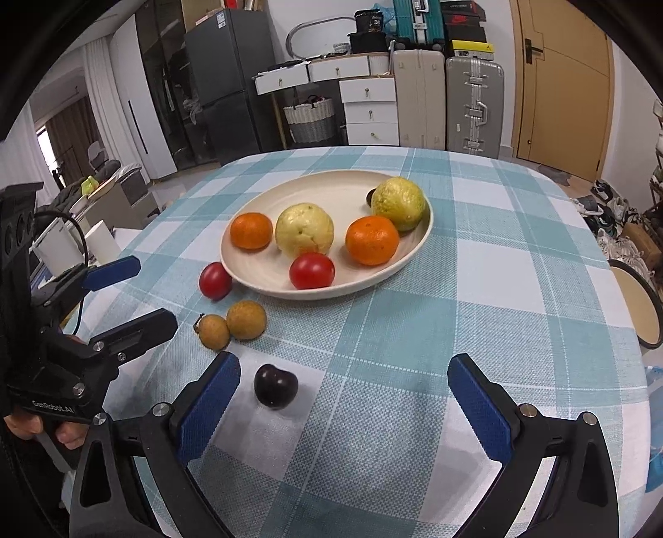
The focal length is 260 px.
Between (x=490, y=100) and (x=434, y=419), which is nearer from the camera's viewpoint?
(x=434, y=419)

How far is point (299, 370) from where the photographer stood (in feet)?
0.535

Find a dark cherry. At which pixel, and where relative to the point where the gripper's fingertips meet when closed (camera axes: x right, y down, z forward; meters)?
(275,385), offset (-0.040, 0.021, 0.006)

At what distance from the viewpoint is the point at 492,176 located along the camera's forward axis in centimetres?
32.6

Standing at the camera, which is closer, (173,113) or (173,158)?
(173,113)

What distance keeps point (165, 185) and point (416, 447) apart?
3.481m

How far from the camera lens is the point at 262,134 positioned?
176.2 cm

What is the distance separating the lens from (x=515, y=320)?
16.2cm

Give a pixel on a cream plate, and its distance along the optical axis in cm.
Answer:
(265, 269), 22.9 cm

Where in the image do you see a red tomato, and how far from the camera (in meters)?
(215,281), 0.199 meters

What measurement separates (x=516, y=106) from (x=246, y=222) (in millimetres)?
2530

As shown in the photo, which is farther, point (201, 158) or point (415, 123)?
point (201, 158)

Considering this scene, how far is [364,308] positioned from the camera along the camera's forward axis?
192 mm

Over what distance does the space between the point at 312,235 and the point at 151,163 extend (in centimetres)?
368.0

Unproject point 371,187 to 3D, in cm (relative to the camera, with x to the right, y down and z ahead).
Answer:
(3.5, -12.2, 29.6)

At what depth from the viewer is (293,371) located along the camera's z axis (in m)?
0.163

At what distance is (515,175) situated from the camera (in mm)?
326

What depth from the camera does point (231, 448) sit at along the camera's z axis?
127 millimetres

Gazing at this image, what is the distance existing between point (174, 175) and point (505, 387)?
358.8cm

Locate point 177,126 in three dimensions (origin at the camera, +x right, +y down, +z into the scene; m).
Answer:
(-1.847, -1.775, 1.946)

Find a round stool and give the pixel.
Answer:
[638,306]
